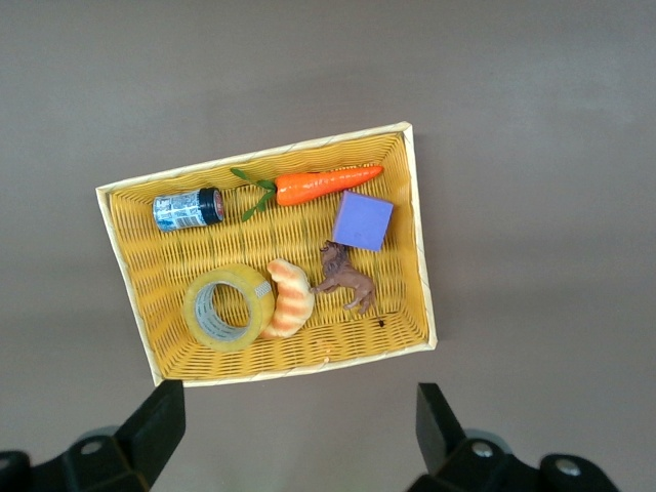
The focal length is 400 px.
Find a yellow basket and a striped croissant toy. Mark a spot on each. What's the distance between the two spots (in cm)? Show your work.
Yellow basket: at (160, 263), depth ≈ 55.9 cm
Striped croissant toy: at (294, 302), depth ≈ 53.4 cm
Difference in the image plane ≈ 19.9 cm
Depth difference = 55.9 − 53.4 = 2.5 cm
Total distance = √(difference in the image plane² + depth difference²) = √(19.9² + 2.5²) = 20.1 cm
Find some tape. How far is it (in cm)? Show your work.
Pixel: (208, 328)
Opposite edges: (196, 338), (260, 274)
Span in the image = √((260 − 196)² + (338 − 274)²) = 91 px
Physical span ≈ 12.0 cm
Depth = focal length × physical span / span in the image = 400 × 12.0 / 91 = 52.7 cm
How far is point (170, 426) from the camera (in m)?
0.14
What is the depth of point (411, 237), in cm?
50.1
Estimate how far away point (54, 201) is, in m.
0.55
